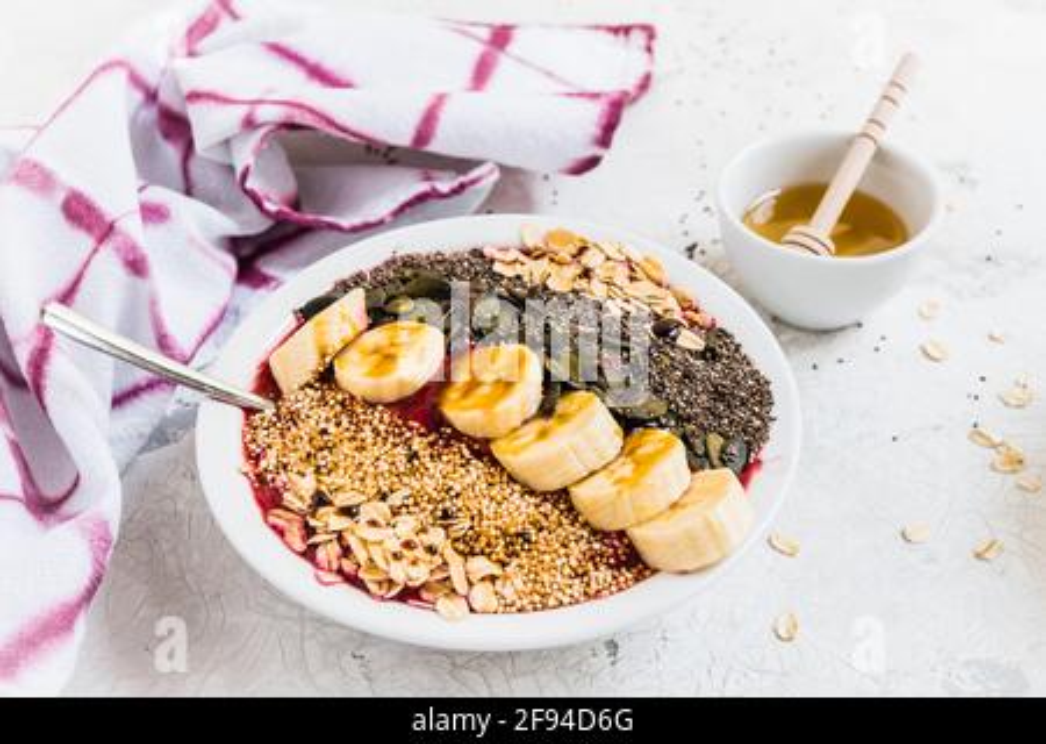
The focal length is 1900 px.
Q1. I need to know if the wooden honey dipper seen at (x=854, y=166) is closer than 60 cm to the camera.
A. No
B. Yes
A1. A.

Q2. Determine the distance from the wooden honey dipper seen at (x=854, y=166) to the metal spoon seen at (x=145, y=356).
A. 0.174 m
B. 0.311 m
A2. B.

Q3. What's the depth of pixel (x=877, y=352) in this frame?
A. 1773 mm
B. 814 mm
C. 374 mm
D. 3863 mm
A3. B.

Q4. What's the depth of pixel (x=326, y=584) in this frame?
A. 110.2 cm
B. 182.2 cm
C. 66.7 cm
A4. C.

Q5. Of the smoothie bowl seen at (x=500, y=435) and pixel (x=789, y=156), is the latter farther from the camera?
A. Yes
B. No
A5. A.

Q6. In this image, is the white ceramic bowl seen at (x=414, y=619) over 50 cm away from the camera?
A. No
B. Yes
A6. B.

